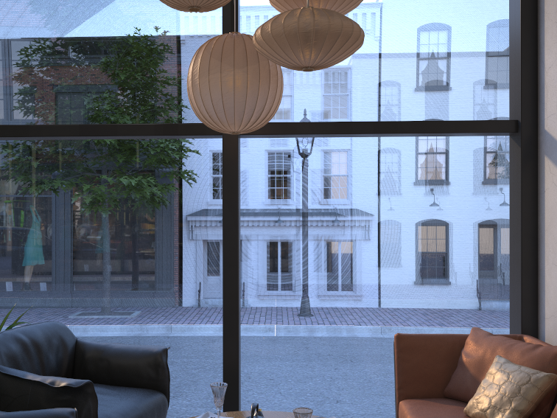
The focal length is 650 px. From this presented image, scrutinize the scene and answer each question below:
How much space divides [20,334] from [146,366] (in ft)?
2.42

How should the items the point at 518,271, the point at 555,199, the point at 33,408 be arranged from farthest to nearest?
the point at 518,271, the point at 555,199, the point at 33,408

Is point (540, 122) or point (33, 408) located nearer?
point (33, 408)

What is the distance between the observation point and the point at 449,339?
154 inches

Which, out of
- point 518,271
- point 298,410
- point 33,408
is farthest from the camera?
point 518,271

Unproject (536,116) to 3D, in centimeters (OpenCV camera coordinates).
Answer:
(156, -56, 406)

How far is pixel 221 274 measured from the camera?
4239mm

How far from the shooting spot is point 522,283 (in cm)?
404

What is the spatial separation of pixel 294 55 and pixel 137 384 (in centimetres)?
220

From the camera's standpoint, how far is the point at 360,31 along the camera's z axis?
2.67 m

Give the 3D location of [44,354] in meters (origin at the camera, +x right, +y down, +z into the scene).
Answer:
(-1.34, 0.83, 3.66)

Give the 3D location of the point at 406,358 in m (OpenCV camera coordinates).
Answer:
(0.75, 0.88, 3.89)

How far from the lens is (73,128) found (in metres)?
4.10

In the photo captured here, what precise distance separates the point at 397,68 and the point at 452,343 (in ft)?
5.77

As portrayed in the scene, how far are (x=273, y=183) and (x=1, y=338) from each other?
1880 mm

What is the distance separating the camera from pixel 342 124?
4108 mm

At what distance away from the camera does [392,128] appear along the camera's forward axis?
4110mm

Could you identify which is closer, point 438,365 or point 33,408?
point 33,408

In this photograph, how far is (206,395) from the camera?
13.8 feet

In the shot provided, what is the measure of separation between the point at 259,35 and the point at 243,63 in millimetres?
301

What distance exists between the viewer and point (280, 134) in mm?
4107

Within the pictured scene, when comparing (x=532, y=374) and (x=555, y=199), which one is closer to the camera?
(x=532, y=374)

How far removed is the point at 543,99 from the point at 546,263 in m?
0.97
